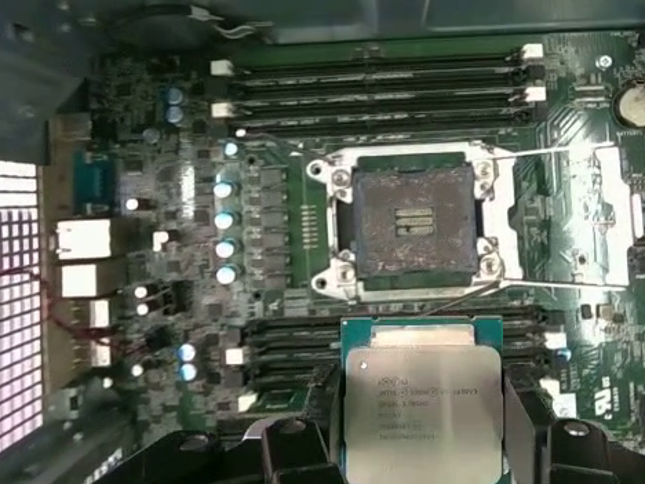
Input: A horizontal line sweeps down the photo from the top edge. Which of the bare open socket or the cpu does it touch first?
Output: The bare open socket.
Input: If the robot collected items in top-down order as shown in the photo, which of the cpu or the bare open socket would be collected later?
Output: The cpu.
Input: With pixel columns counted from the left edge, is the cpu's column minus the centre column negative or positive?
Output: Positive.
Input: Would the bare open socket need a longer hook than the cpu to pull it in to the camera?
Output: Yes.
